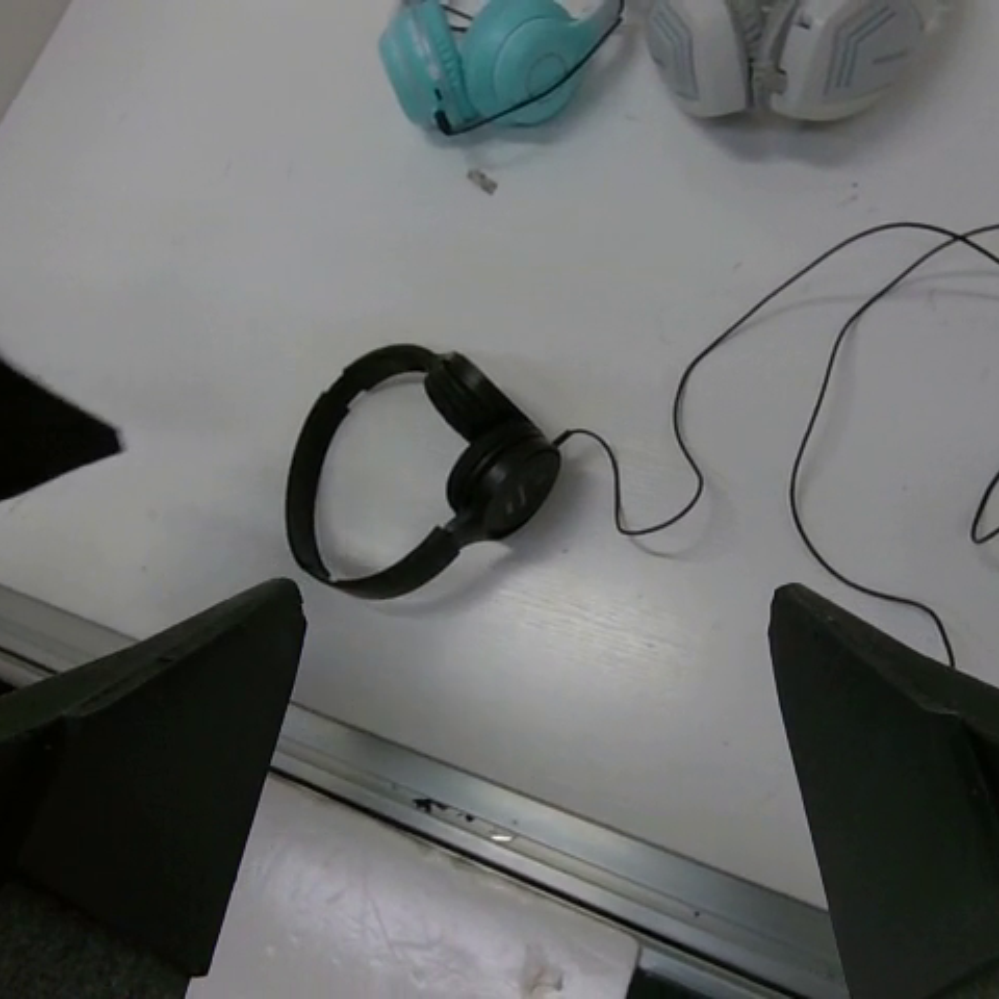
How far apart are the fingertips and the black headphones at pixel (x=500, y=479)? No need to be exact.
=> About 0.29 meters straight-line.
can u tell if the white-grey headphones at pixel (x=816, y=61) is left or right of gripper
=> I'd say right.
